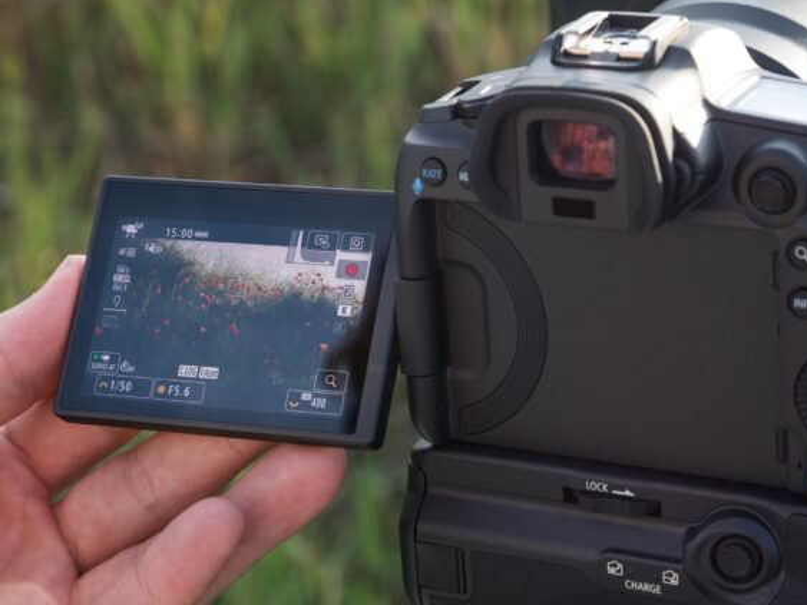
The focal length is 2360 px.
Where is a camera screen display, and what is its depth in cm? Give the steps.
Position in the image: (232, 316)
Edge pixels: (72, 344), (379, 290)
Apparent size = sqrt((379 - 72)^2 + (344 - 290)^2) = 312 px
True size: about 7.7 cm
Distance = focal length * true size / apparent size = 2360 * 7.7 / 312 = 58.2 cm
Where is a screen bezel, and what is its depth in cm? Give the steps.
Position in the image: (244, 214)
Edge pixels: (80, 286), (393, 323)
Apparent size = sqrt((393 - 80)^2 + (323 - 286)^2) = 315 px
True size: about 7.8 cm
Distance = focal length * true size / apparent size = 2360 * 7.8 / 315 = 58.4 cm
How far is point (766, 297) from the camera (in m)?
0.511
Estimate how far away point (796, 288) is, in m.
0.505
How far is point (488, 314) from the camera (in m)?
0.542
